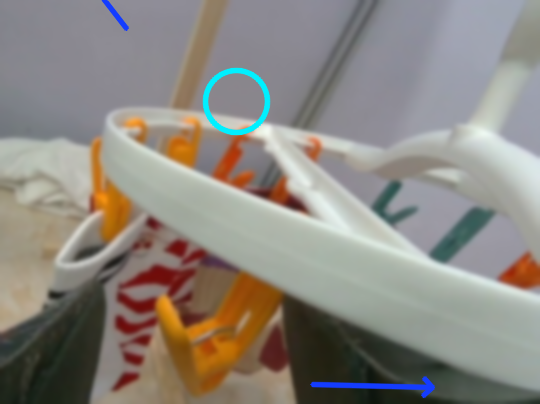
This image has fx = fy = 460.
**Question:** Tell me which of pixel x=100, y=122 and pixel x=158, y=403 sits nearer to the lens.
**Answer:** Pixel x=158, y=403

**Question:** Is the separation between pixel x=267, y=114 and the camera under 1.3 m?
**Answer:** Yep

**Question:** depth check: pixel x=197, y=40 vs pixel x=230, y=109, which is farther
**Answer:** Pixel x=230, y=109

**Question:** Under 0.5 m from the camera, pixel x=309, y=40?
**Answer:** Nope

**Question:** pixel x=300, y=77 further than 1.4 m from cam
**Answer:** Nope

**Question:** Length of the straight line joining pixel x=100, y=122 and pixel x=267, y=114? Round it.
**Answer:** 0.33 m

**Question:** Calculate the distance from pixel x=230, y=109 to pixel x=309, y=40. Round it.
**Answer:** 0.19 m

